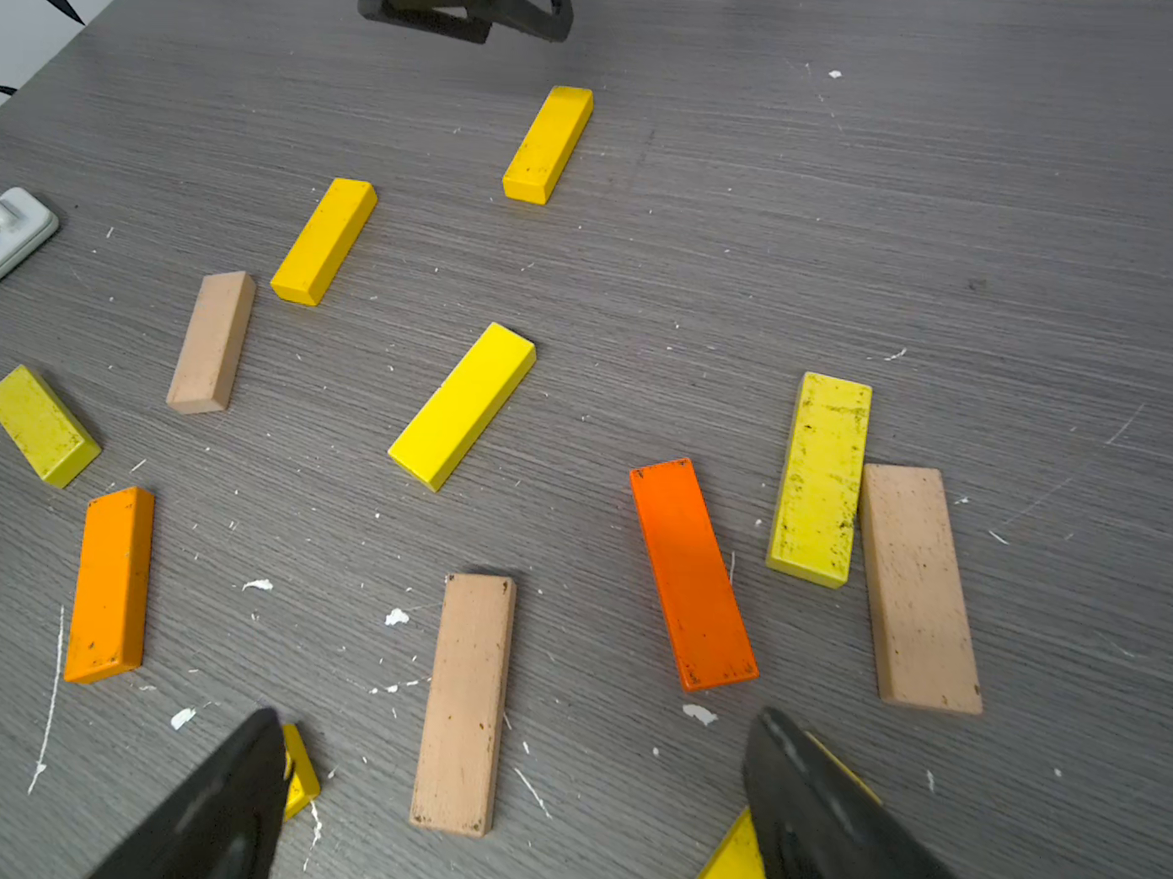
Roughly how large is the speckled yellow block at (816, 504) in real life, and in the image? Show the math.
True size ≈ 8.8 cm
Edge pixels: (805, 579), (835, 379)
Size in the image = √((835 - 805)² + (579 - 379)²) = 202 px
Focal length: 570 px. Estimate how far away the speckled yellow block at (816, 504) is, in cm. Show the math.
Distance from the camera = focal length · true size / size in the image = 570 · 8.8 / 202 = 24.8 cm
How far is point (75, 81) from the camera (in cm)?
56.0
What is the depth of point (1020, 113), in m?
0.334
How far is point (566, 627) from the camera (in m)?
0.248
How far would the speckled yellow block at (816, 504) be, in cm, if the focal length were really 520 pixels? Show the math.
Distance from the camera = focal length · true size / size in the image = 520 · 8.8 / 202 = 22.7 cm
